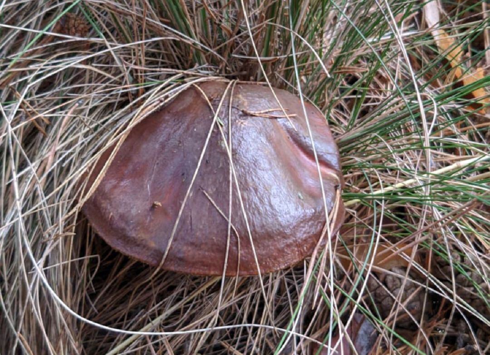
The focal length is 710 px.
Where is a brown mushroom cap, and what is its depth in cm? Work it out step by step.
Pixel: (257, 172)
Edges: (83, 209), (337, 162)
Apparent span = √((337 - 83)² + (209 - 162)²) = 258 px
Real span ≈ 13.0 cm
Distance from the camera = focal length × real span / apparent span = 710 × 13.0 / 258 = 35.8 cm
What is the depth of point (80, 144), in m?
0.403
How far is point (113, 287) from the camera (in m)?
0.427
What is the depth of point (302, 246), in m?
0.352
